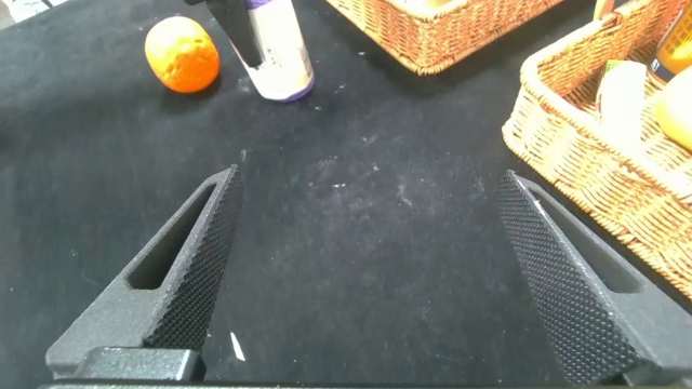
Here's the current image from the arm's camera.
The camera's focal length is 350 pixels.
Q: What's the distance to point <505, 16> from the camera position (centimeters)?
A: 35.2
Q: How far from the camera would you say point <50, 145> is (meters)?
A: 0.407
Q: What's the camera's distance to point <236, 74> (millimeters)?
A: 414
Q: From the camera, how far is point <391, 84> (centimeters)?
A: 36.0
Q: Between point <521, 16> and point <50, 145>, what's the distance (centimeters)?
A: 54.9
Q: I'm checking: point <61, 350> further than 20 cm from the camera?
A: No.
